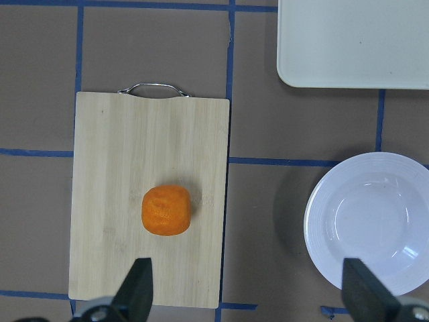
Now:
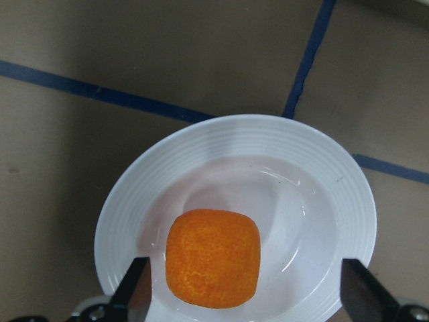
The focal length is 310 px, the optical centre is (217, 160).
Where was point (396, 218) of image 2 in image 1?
out of view
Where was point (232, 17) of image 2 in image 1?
[330, 108]
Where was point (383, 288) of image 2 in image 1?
on the gripper
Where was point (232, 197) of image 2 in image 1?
[356, 200]
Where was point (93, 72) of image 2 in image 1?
[269, 150]
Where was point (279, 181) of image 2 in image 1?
[381, 184]
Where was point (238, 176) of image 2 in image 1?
[357, 186]
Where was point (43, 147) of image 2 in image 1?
[250, 193]
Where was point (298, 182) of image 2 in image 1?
[393, 182]
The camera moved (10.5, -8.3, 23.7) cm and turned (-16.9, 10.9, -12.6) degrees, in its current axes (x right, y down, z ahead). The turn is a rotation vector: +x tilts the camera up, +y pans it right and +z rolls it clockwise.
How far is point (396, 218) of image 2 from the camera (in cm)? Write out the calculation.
In image 1: out of view, so can't triangulate
Depth by eye ≈ 33.0 cm
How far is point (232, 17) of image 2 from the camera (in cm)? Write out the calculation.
In image 1: (330, 108)
Lens distortion: small
With the camera's turn undone = (330, 108) rotated by (16.9, -10.9, 12.6) degrees = (292, 34)
Disparity in x = 292 - 232 = 60 px
Pixels from centre = 292 - 217 = 75 px
Depth = (focal length · move right - pixels from centre · move ahead) / disparity = (310 · 10.5 - 75 · 23.7) / 60 = (3255 - 1777.5) / 60 = 1477.5 / 60 = 24.6 cm
